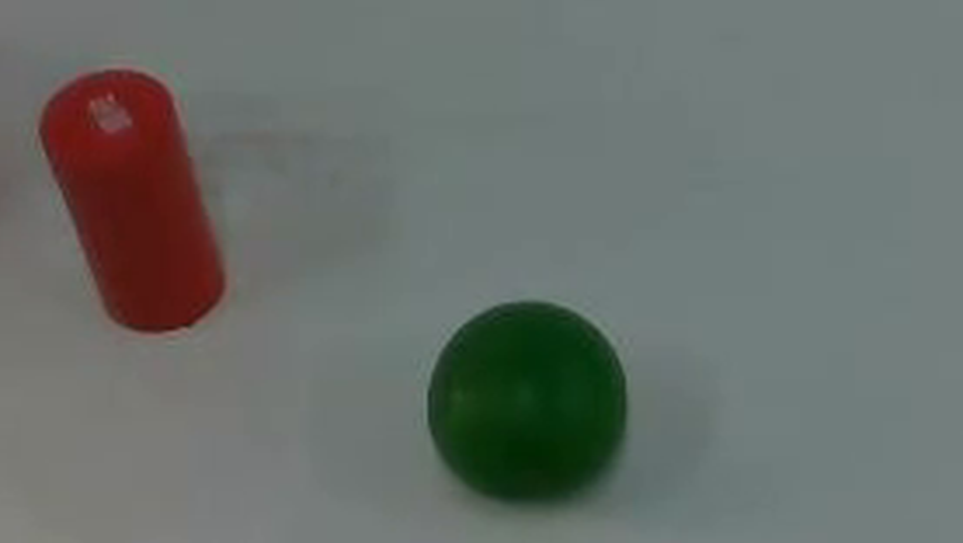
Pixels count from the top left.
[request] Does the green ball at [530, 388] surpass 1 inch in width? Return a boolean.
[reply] True
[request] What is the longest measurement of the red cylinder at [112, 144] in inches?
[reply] 2.6 inches
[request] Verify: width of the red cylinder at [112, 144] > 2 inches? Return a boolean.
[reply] False
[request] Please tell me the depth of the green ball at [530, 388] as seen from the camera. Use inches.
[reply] 17.7 inches
